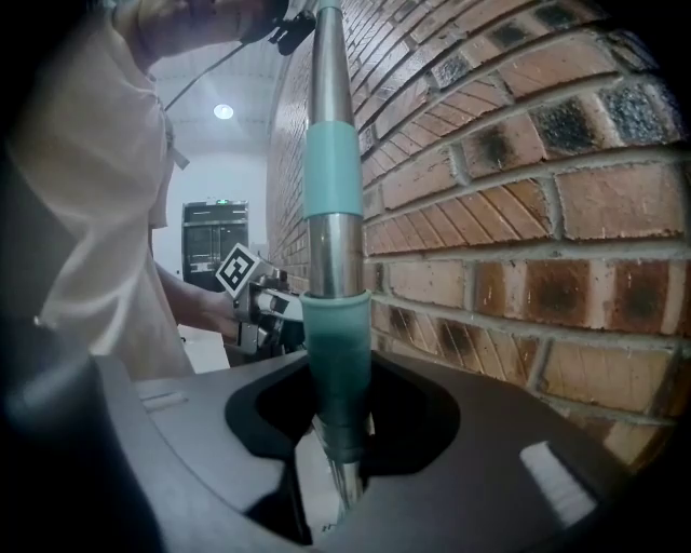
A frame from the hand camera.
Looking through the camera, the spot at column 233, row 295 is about 19.7 cm away.
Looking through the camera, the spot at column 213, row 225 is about 377.3 cm away.
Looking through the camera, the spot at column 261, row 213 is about 433.4 cm away.
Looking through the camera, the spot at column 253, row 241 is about 425.5 cm away.
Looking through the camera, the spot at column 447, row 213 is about 14.8 cm away.
